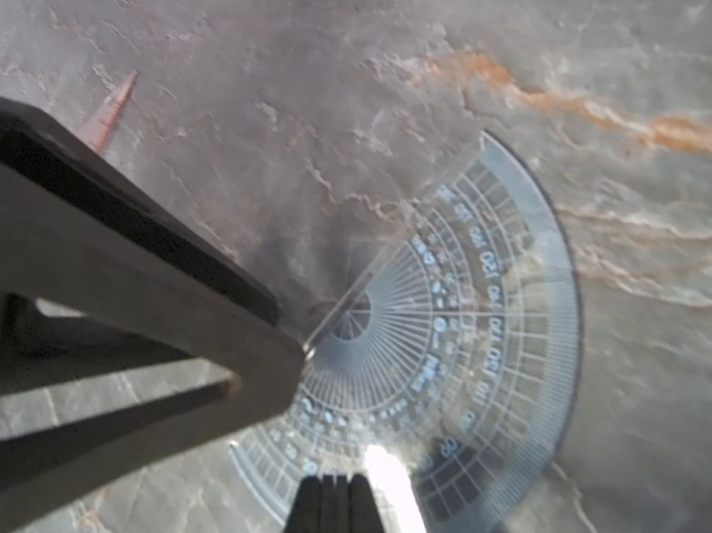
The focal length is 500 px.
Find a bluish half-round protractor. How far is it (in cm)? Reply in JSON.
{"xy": [480, 331], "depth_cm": 11.0}
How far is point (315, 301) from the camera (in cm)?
13.6
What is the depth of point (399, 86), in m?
0.14
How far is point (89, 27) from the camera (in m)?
0.24
